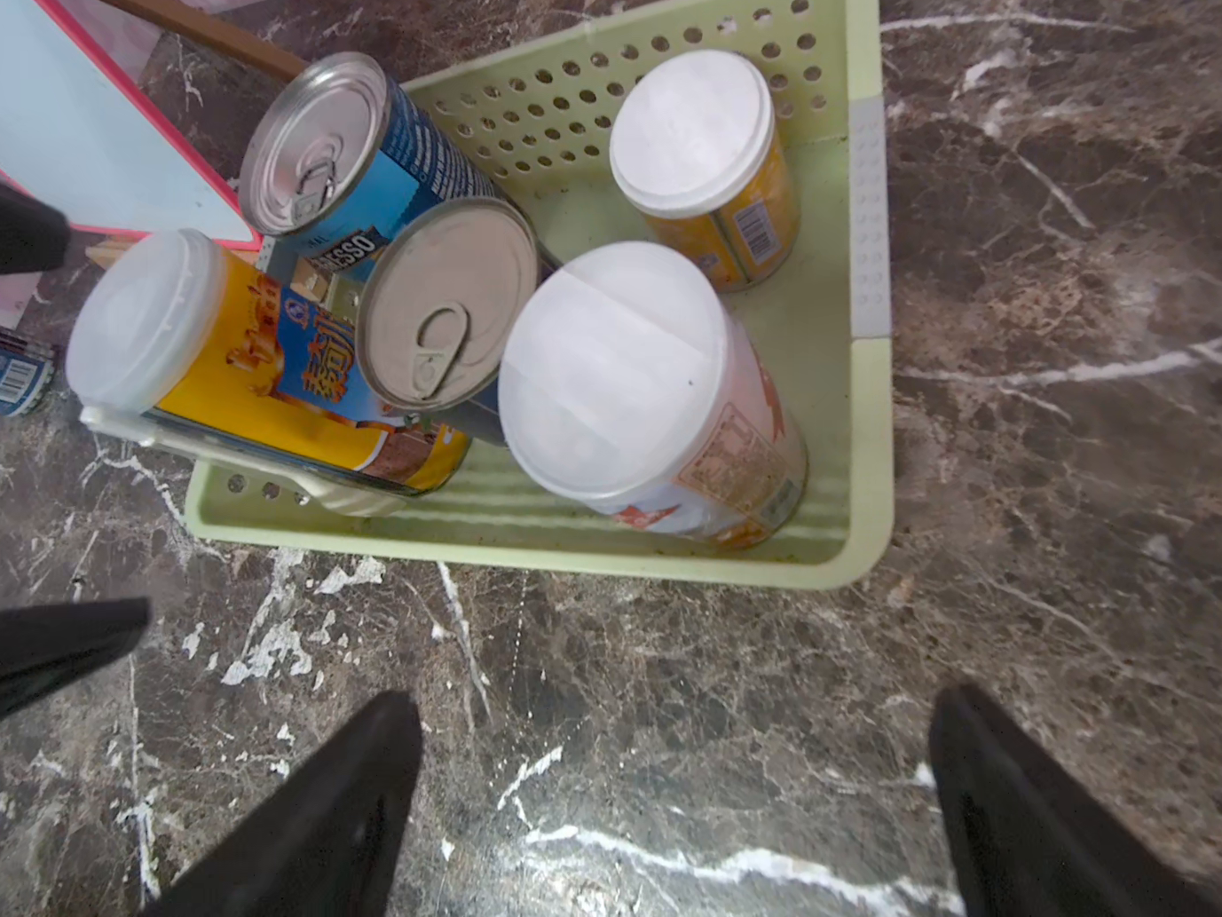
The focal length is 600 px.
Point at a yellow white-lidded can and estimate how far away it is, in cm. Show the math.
Pixel: (694, 146)
Edges: (624, 193), (782, 154)
Apparent size = sqrt((782 - 624)^2 + (193 - 154)^2) = 163 px
Physical size: about 6.2 cm
Depth = focal length * physical size / apparent size = 600 * 6.2 / 163 = 22.8 cm
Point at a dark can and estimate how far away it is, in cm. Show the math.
Pixel: (463, 267)
Edges: (419, 412), (485, 198)
Apparent size = sqrt((485 - 419)^2 + (412 - 198)^2) = 224 px
Physical size: about 7.1 cm
Depth = focal length * physical size / apparent size = 600 * 7.1 / 224 = 19.0 cm
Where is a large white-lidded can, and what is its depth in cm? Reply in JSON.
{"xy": [647, 422], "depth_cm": 14.5}
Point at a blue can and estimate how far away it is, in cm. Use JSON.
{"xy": [350, 164], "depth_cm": 24.8}
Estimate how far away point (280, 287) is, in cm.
23.1
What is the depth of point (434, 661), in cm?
29.0
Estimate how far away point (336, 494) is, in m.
0.27
